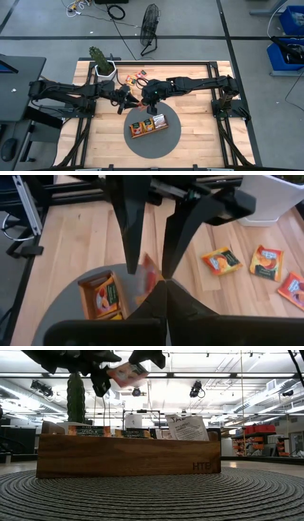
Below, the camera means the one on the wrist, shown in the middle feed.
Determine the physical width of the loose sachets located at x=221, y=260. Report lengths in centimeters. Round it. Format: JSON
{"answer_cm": 7}
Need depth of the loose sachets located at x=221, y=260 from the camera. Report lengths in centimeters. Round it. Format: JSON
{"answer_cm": 36}
